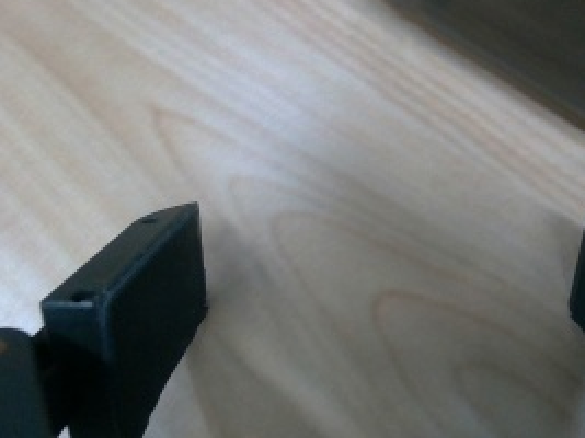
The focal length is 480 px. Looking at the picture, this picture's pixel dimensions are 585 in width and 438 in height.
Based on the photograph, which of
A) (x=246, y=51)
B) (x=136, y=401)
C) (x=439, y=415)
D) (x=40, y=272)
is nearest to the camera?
(x=136, y=401)

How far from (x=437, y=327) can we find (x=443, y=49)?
81mm

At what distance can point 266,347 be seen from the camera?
0.099 metres

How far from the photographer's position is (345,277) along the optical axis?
0.344 ft

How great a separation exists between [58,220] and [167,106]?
0.040 metres

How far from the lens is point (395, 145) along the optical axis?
0.119 meters

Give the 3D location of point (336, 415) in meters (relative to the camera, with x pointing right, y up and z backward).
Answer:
(0.009, -0.038, -0.092)

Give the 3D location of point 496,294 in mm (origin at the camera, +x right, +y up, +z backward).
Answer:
(44, -16, -99)

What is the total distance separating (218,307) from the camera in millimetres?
104

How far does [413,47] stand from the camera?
13.4 centimetres

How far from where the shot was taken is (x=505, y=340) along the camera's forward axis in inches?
3.74

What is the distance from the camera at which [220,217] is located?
0.114m

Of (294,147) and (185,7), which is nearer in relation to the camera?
(294,147)

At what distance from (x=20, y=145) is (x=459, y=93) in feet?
0.380

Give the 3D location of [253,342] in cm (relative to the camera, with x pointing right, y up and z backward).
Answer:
(-0.8, -2.6, -10.0)

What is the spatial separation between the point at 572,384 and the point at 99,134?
4.93 inches

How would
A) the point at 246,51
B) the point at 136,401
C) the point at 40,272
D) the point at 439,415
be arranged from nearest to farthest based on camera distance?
1. the point at 136,401
2. the point at 439,415
3. the point at 40,272
4. the point at 246,51

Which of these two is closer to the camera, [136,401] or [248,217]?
[136,401]

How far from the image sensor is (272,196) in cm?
11.6

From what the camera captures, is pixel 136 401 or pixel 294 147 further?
pixel 294 147

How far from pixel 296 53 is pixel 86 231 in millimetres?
73

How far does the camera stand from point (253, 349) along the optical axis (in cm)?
10.0

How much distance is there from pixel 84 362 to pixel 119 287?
0.034 feet
